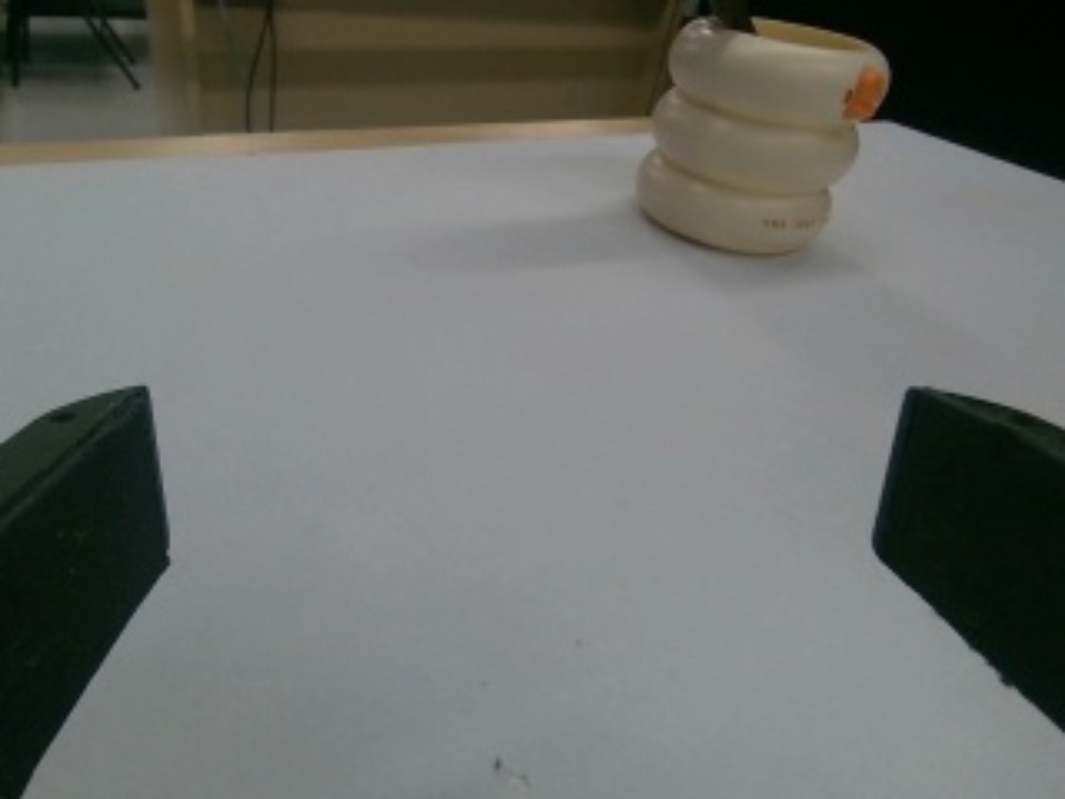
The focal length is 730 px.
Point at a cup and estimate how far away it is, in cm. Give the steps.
Position in the image: (777, 88)
Endpoints: (658, 108), (854, 160)
Size in the image = sqrt((854 - 658)**2 + (160 - 108)**2) = 203 px
Actual size ~ 9.8 cm
Depth = focal length * actual size / size in the image = 730 * 9.8 / 203 = 35.2 cm
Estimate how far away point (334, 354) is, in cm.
26.3
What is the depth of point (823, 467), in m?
0.242
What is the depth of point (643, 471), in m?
0.229
